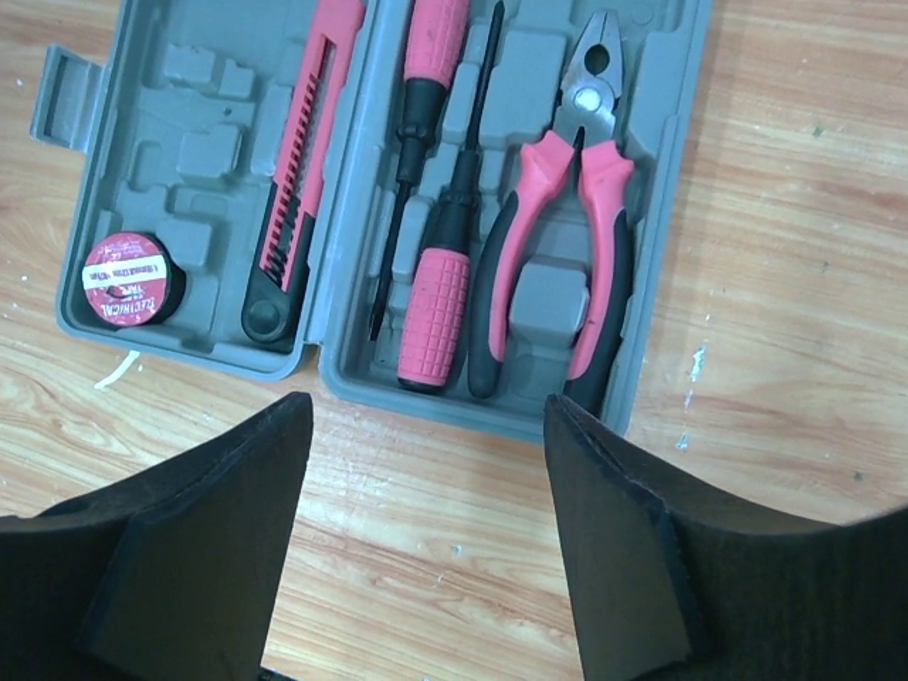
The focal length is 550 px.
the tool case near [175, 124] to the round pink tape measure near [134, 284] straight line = 7.7 cm
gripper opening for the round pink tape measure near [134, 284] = 4.3 cm
